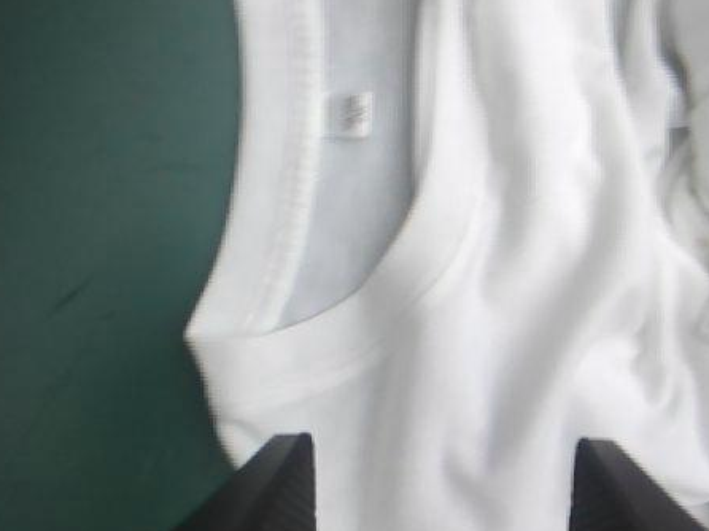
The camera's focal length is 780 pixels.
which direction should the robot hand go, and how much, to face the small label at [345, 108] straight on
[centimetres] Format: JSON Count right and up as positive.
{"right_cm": -3.1, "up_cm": 3.7}
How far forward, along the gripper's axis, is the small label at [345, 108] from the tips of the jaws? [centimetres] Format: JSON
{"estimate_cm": 15.4}
